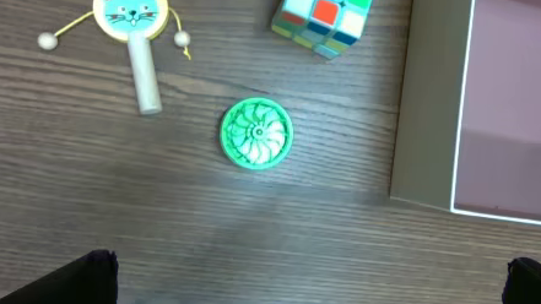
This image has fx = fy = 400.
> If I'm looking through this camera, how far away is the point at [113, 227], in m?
Approx. 0.295m.
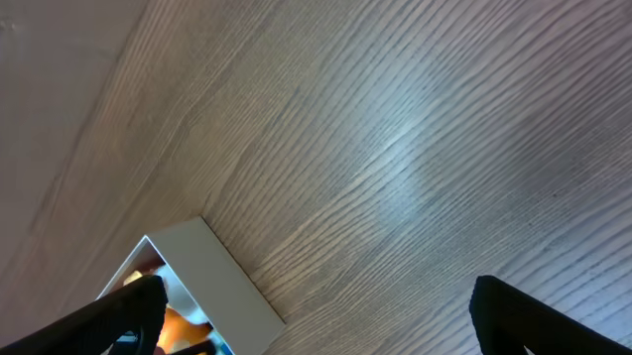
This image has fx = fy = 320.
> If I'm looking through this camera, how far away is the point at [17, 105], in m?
Approx. 0.538m.
